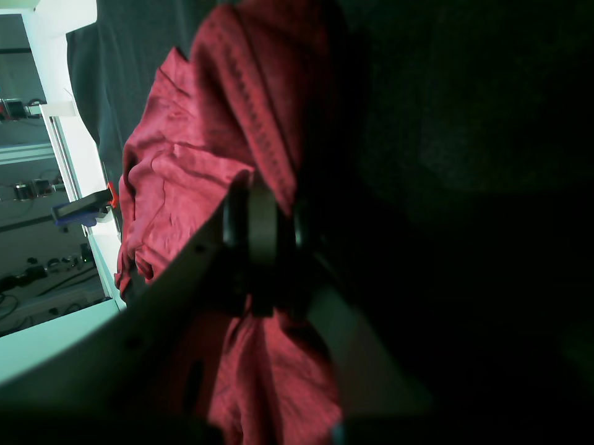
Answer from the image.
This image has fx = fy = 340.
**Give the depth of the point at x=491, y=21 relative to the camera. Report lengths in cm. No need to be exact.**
About 7 cm from the camera.

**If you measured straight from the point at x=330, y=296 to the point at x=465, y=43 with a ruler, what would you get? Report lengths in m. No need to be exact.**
Roughly 0.06 m.

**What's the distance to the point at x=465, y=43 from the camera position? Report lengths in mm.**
Roughly 70 mm from the viewpoint.

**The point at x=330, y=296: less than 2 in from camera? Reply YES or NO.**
NO.

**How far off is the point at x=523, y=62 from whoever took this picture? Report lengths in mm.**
About 64 mm.

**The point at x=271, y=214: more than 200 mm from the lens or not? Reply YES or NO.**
NO.

